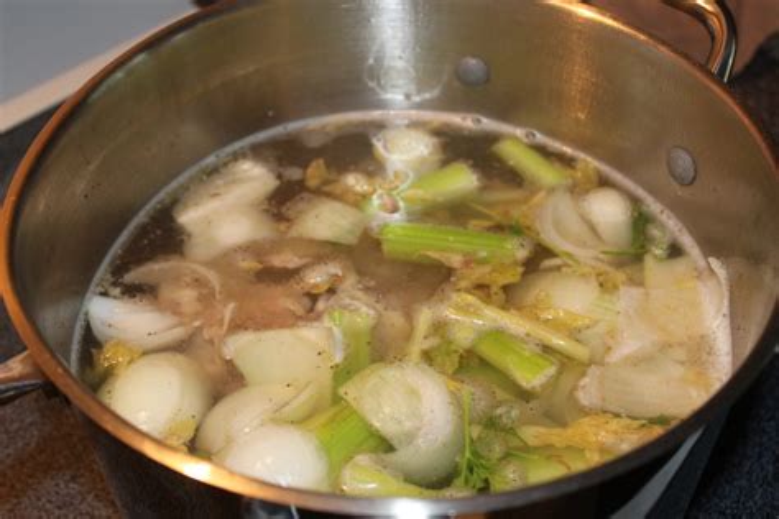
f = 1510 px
### What depth does the camera see the onion layer at [411, 417] at?
A. 0.568 m B. 0.384 m
A

